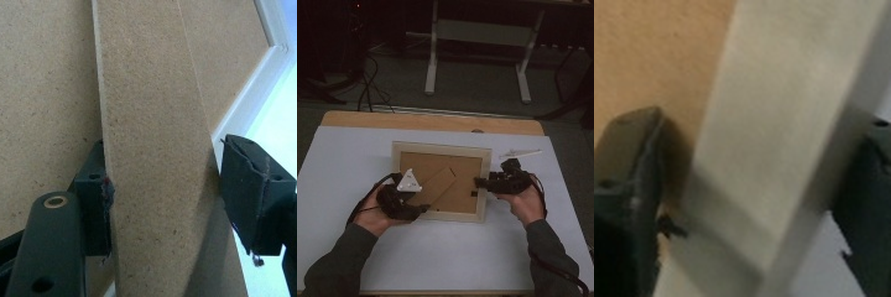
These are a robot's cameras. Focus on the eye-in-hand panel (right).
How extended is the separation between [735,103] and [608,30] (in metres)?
0.051

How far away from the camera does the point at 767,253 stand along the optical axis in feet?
0.340

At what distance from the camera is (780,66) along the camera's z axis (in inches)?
3.12

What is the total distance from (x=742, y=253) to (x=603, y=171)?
0.149ft

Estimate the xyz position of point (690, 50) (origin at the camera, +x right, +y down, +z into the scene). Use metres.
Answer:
(-0.010, -0.019, 0.096)

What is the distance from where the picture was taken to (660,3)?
99 millimetres

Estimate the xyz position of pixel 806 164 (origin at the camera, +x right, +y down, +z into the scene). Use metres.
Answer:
(0.010, 0.002, 0.082)

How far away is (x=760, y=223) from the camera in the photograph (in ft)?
0.302

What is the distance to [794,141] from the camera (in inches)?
3.21

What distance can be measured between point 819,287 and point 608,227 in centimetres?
12.8

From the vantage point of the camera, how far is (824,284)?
184mm

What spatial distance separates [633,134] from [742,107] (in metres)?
0.020

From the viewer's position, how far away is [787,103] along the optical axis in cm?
8.0

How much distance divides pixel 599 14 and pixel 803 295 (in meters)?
0.121

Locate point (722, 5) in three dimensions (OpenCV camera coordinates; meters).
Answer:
(-0.004, -0.026, 0.088)

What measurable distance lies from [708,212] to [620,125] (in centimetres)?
2.4

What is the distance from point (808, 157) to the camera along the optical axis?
81 mm

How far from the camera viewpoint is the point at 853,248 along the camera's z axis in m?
0.091
